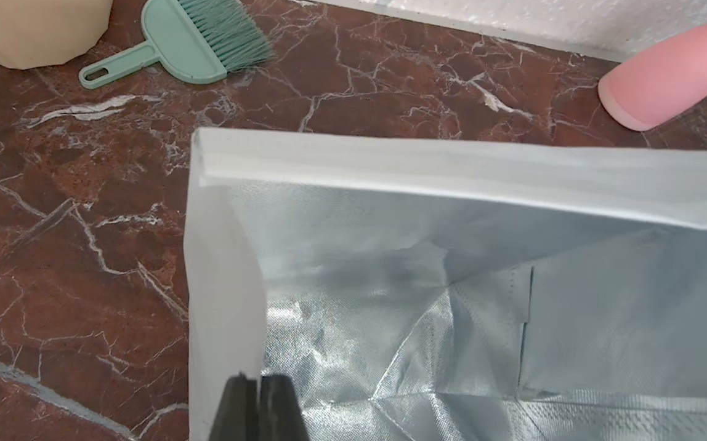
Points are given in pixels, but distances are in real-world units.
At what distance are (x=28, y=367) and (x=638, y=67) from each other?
0.709 m

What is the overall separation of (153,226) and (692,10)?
744mm

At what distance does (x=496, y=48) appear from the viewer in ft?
1.897

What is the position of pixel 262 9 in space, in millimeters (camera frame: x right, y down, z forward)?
(-107, -234, 455)

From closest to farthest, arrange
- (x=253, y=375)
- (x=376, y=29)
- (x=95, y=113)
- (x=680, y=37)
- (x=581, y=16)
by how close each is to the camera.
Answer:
(x=253, y=375) → (x=95, y=113) → (x=376, y=29) → (x=680, y=37) → (x=581, y=16)

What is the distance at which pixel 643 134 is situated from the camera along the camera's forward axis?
624 mm

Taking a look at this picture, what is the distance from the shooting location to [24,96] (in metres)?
0.319

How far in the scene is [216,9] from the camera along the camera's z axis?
0.417 meters

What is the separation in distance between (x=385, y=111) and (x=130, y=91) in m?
0.276

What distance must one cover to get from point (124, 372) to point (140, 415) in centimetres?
3.1

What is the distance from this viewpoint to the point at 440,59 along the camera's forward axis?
21.02 inches

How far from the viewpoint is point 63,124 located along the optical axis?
12.91 inches

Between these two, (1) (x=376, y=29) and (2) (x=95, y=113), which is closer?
(2) (x=95, y=113)

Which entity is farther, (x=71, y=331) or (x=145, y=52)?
(x=145, y=52)

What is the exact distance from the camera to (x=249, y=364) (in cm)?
10.0

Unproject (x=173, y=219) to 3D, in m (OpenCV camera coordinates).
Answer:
(-0.161, 0.000, 0.347)

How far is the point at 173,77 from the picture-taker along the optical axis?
385mm

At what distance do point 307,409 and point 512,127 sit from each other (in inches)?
15.31

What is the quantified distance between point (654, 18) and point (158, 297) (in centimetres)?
73.1

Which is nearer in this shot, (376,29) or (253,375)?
(253,375)

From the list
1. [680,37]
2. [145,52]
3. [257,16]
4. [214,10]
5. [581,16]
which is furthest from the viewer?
[581,16]

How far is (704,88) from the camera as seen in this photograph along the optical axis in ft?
1.826

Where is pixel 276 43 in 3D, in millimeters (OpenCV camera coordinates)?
(-88, -190, 448)
